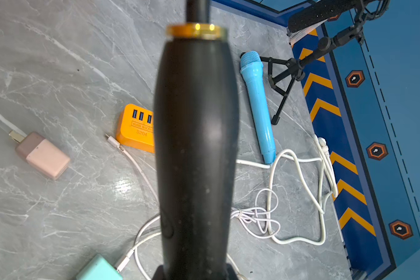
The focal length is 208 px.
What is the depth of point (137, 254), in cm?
28.5
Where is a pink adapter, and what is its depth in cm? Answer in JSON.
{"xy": [41, 155], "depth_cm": 21.9}
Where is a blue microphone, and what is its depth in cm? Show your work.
Pixel: (257, 104)
Opposite edges: (249, 52), (266, 164)
Apparent size = √((266 − 249)² + (164 − 52)²) = 113 px
True size ≈ 23.3 cm
Depth = focal length × true size / apparent size = 208 × 23.3 / 113 = 42.9 cm
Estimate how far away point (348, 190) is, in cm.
62.8
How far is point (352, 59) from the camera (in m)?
0.58
